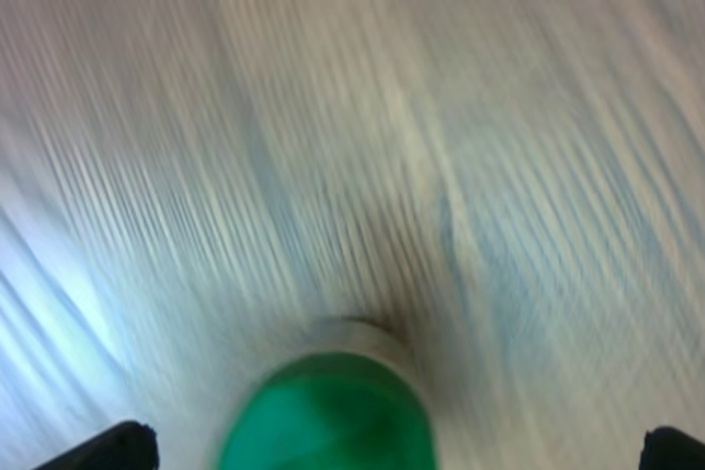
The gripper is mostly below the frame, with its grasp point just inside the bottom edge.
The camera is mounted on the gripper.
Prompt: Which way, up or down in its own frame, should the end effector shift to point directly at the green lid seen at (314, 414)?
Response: down

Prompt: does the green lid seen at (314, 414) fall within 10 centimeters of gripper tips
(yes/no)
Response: yes

